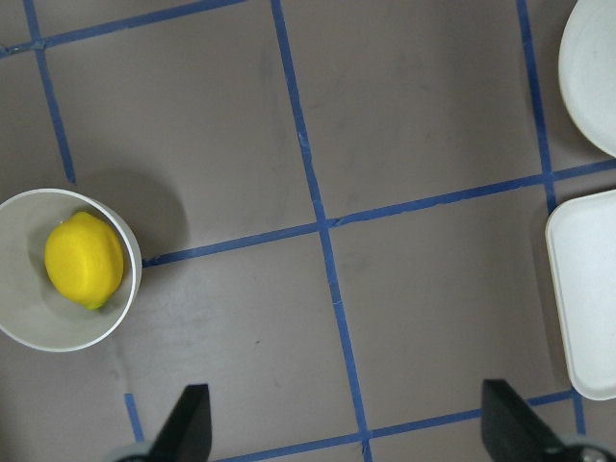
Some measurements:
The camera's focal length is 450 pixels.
depth to the point at (299, 374):
49.1 centimetres
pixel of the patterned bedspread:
No patterned bedspread in this image
the bowl near (28, 326) depth value:
42.9 centimetres
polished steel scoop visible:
N
